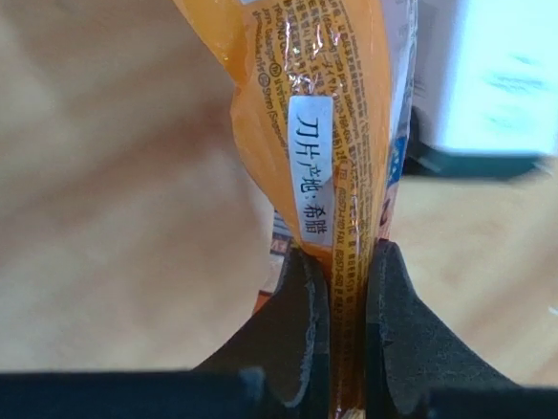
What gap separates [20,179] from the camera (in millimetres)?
164

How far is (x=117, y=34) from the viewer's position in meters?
0.163

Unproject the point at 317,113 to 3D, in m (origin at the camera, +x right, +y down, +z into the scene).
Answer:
(0.007, -0.016, 0.103)

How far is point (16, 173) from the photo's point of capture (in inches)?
6.43

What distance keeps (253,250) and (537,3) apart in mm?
119

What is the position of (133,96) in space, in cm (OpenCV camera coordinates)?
(-3.8, -3.0, 17.0)

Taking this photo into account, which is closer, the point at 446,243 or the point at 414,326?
the point at 414,326

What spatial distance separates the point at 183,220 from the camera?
18.9cm

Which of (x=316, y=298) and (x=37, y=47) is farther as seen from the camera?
(x=37, y=47)

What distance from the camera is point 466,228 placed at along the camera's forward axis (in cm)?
25.1

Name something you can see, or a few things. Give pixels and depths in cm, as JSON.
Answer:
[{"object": "bag", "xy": [316, 42], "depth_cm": 10.3}]

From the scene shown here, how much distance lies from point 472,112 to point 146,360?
0.125 m

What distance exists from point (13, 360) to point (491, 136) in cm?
15.3

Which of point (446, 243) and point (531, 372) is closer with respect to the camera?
point (446, 243)

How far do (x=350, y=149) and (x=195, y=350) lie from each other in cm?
12.2

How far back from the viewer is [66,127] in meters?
0.165

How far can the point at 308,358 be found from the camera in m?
0.081

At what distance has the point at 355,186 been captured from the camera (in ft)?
0.352
